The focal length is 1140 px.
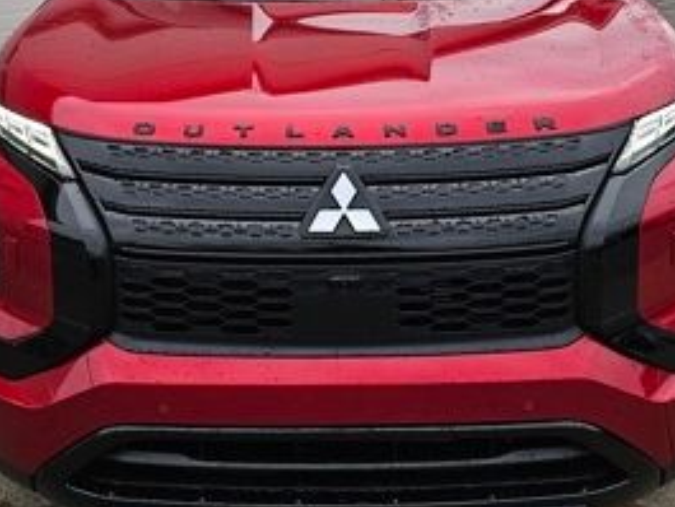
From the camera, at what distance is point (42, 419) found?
2.22 m

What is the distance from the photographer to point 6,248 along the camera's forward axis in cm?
226

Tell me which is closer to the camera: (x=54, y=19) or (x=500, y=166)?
(x=500, y=166)

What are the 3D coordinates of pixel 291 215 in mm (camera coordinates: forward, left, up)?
(2120, 85, 73)

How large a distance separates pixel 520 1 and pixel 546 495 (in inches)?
51.7

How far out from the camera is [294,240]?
2116 millimetres

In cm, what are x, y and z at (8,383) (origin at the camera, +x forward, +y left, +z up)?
(229, 65, -25)

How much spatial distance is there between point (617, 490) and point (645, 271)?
43cm

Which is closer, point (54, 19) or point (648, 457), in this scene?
point (648, 457)

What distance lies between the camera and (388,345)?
2159mm

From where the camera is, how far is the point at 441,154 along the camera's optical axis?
2154 mm

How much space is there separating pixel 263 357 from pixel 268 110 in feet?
1.55

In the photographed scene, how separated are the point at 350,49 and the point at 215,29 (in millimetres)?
377

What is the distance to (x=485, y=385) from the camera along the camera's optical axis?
6.99 ft

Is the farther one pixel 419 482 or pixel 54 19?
pixel 54 19

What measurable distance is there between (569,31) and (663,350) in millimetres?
807

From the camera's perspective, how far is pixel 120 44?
260 cm

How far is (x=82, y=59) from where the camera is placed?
8.23 ft

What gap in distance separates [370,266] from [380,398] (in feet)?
0.79

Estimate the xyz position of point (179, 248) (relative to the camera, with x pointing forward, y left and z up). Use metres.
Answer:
(2.14, 0.30, 0.01)

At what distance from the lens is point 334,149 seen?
2146mm
